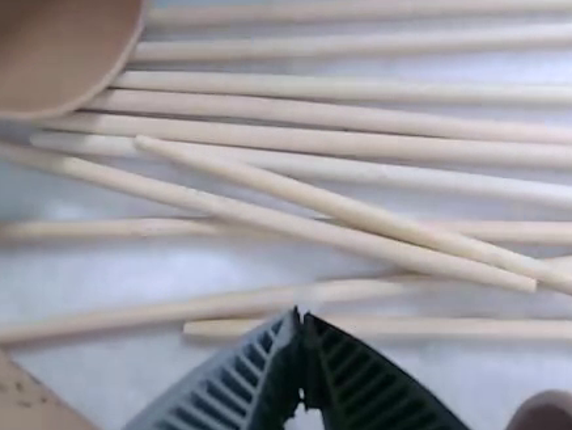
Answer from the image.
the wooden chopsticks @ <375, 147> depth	14.5 cm.
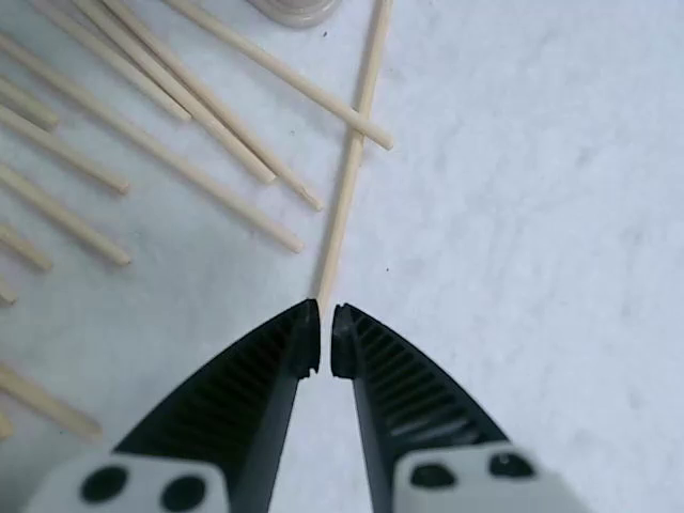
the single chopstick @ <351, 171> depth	19.1 cm.
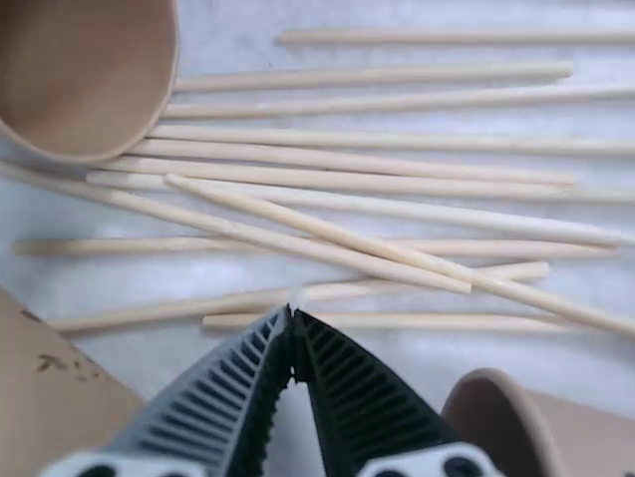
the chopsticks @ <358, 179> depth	14.5 cm.
